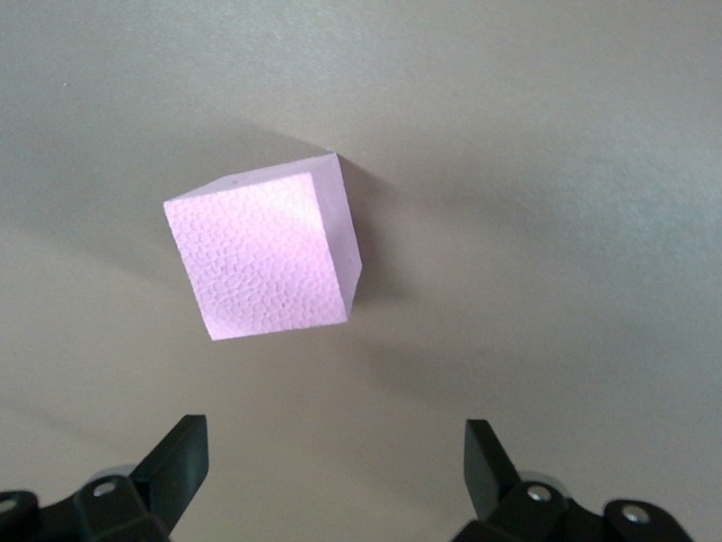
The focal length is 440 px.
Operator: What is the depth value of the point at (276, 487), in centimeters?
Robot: 29.6 cm
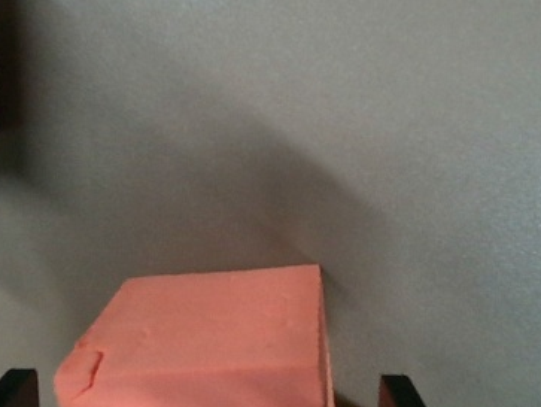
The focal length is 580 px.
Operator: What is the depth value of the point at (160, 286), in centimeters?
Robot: 17.7 cm
